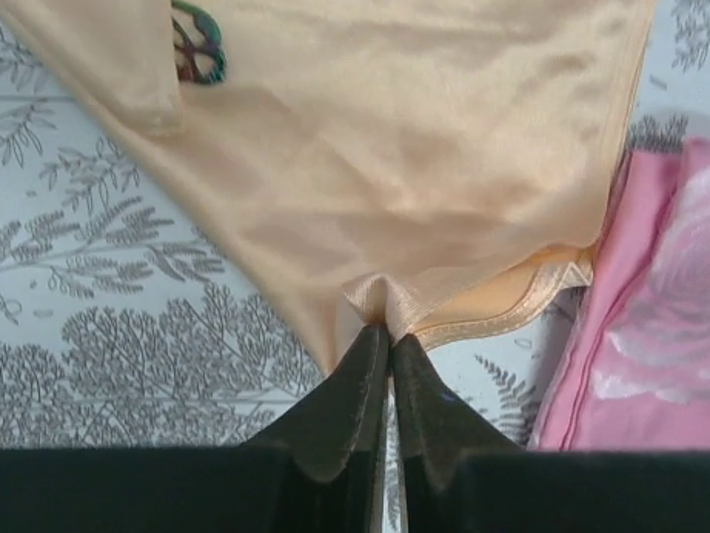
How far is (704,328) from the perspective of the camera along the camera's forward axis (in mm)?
257

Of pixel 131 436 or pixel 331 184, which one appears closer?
pixel 331 184

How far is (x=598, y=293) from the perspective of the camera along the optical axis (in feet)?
0.79

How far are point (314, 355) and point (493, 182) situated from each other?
100 mm

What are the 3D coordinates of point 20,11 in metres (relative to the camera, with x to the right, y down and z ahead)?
(-0.105, -0.080, 0.196)

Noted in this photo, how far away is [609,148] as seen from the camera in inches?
9.30

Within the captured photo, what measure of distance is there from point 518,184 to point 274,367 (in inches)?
4.90

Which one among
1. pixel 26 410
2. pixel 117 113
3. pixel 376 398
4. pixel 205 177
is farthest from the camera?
pixel 26 410

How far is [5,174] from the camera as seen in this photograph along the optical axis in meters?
0.22

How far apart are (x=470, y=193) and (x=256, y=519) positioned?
214 millimetres

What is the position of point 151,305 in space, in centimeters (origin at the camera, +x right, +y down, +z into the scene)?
(-7.9, 1.5, 24.1)

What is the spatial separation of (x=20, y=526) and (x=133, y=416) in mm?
240

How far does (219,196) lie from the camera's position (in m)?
0.23

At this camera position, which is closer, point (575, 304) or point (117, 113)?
point (117, 113)

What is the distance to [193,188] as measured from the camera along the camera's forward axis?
0.22 m

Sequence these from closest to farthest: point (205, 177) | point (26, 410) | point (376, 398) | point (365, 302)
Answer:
point (376, 398), point (365, 302), point (205, 177), point (26, 410)

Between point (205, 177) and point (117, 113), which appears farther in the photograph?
point (205, 177)

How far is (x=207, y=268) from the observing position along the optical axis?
23.8cm

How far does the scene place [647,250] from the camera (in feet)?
0.76

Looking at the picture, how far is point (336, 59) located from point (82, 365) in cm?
15.5

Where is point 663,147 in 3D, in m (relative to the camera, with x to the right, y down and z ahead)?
(0.127, -0.049, 0.240)

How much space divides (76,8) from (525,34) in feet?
0.51

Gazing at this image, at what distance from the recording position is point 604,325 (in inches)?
9.79
